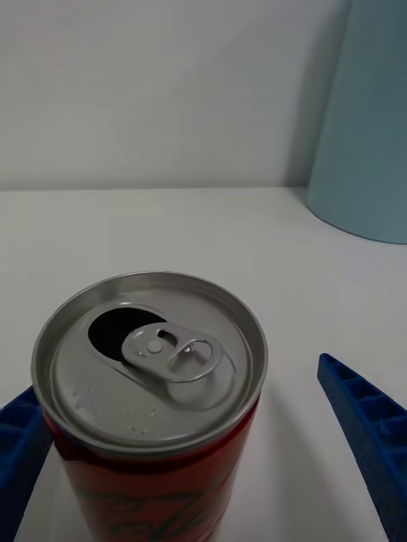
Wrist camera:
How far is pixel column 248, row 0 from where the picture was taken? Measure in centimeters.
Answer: 31.6
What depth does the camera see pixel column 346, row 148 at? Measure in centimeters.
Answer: 31.9
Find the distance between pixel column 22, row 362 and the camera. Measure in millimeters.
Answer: 189
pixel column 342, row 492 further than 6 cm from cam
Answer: yes
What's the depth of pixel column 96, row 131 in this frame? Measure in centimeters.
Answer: 36.8
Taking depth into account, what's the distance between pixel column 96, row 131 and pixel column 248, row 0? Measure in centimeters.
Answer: 20.0
